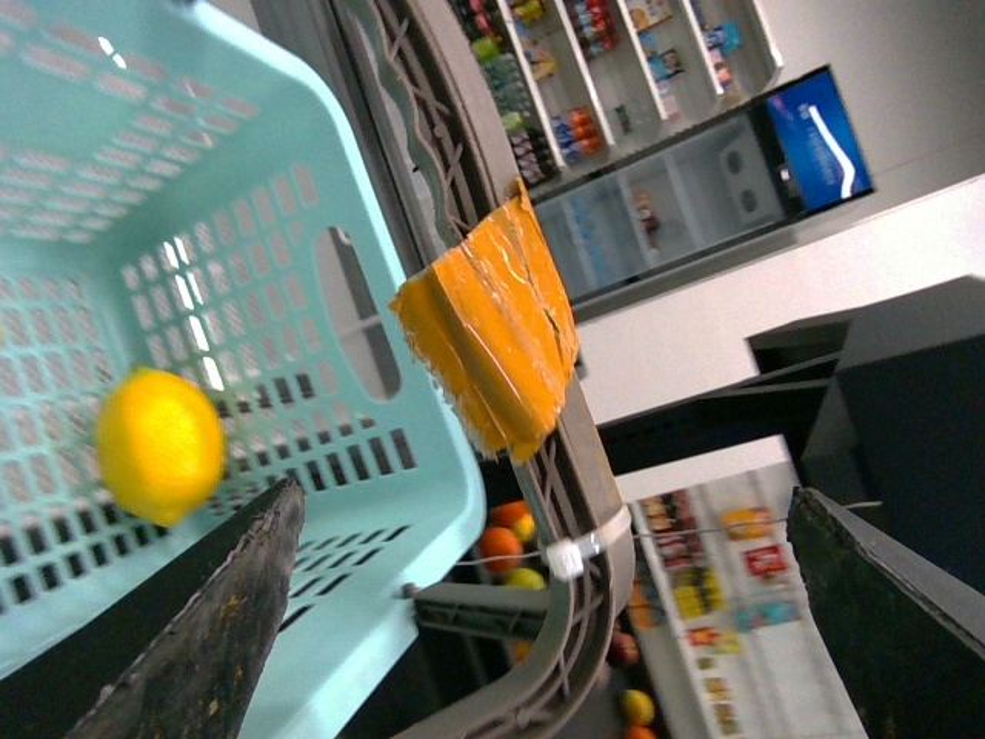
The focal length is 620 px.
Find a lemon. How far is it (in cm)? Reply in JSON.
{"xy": [159, 430], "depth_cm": 33.8}
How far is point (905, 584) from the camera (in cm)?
7.6
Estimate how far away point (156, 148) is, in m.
0.331
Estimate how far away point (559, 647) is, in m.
0.140
